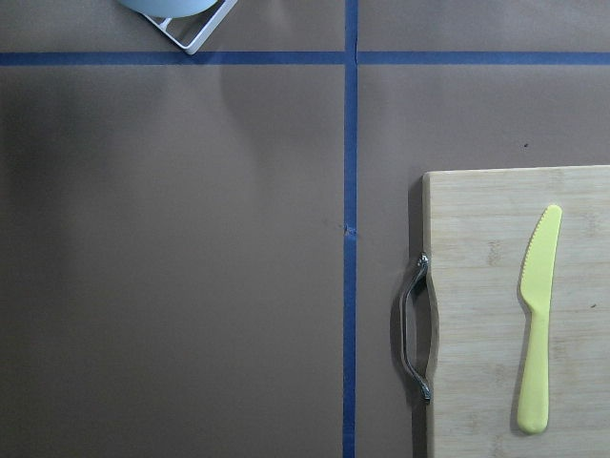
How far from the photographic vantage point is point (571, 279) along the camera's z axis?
0.339m

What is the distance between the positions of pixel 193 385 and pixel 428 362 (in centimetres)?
18.8

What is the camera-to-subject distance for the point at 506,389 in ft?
1.126

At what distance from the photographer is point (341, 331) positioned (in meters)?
0.353

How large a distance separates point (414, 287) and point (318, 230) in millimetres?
88

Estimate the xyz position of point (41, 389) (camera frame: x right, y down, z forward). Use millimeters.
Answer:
(-211, 126, 353)

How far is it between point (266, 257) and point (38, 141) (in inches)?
7.84

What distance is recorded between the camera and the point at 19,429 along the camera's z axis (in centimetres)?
35.4

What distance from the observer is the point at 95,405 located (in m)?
0.354

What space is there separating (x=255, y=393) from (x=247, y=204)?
15.1 centimetres

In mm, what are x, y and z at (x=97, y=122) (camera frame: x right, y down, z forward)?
(-162, -85, 345)

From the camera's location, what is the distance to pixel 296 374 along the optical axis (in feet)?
1.163

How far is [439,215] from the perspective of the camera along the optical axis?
1.105 ft

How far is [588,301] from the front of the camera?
340 mm

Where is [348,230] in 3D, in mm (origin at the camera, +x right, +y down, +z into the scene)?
(34, -1, 350)

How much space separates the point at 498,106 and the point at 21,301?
405 mm

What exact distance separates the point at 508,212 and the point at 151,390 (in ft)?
1.023

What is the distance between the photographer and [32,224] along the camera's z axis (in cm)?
34.7
